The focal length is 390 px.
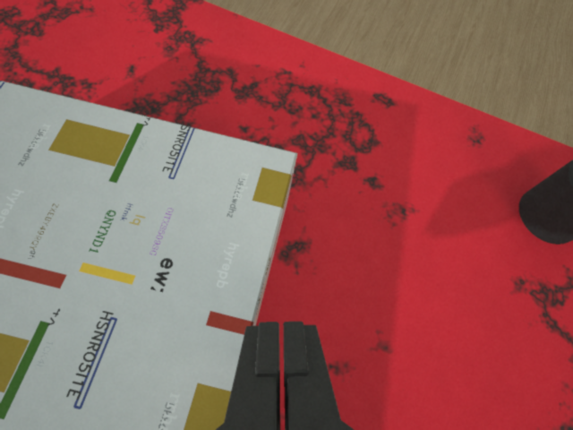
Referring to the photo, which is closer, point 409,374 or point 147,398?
point 147,398

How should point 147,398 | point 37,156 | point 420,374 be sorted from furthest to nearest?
point 420,374
point 37,156
point 147,398

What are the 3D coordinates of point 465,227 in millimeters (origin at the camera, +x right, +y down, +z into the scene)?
(84, 6, 183)

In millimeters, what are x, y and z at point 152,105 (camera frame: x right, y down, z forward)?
(-68, -55, 195)

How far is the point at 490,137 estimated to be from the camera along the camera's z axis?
0.206m

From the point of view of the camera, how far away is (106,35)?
211 millimetres

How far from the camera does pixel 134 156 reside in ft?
0.452

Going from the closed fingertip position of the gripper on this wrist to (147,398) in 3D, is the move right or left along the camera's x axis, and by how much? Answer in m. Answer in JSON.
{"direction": "left", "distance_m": 0.037}

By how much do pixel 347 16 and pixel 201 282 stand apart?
4.304 feet

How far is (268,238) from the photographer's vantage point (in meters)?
0.130

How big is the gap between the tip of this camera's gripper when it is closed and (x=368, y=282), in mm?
72

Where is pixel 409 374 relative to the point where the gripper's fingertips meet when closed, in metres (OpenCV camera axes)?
(0.050, 0.026, 0.047)

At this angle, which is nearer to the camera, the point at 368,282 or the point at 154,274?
the point at 154,274

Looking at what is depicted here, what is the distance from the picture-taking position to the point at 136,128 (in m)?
0.143

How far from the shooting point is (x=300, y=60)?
217 mm

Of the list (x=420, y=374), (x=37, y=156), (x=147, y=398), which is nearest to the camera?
(x=147, y=398)

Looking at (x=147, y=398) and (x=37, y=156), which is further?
(x=37, y=156)

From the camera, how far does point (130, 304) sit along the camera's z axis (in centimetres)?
11.7

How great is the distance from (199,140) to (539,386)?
0.546 ft

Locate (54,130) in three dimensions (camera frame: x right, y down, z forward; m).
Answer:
(-0.084, -0.030, 0.139)

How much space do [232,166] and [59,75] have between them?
12.5 centimetres

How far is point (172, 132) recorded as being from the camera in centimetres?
14.3

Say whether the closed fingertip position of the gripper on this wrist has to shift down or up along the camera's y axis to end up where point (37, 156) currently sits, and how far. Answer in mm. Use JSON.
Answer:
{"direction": "up", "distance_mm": 58}

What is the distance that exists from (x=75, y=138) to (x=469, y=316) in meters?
0.172

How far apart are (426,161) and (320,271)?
8.2cm

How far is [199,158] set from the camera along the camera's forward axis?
14.0 centimetres

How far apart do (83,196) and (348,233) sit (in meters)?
0.108
